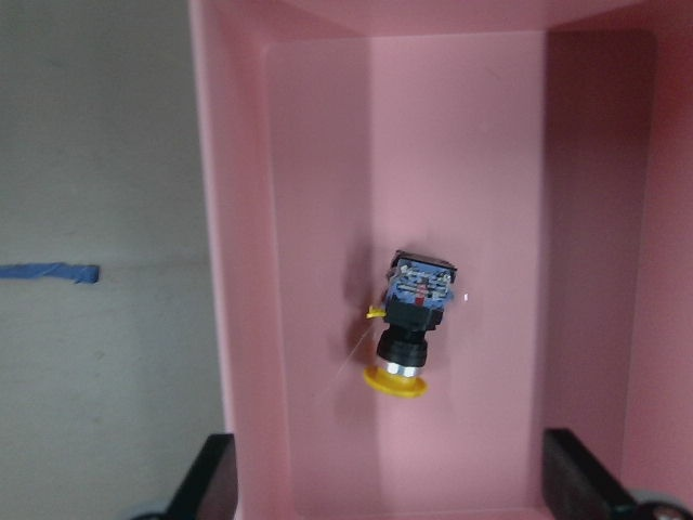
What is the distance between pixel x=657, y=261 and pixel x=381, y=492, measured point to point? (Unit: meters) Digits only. 0.222
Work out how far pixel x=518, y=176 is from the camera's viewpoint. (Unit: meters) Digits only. 0.291
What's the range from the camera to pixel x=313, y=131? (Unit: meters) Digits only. 0.283
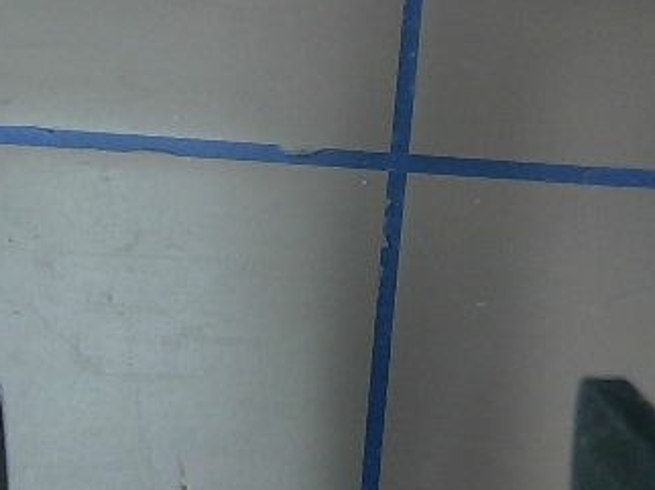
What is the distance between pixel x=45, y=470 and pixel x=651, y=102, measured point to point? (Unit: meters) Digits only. 0.385
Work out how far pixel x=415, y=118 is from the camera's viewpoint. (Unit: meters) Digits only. 0.512
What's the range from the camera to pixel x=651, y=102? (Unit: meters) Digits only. 0.519
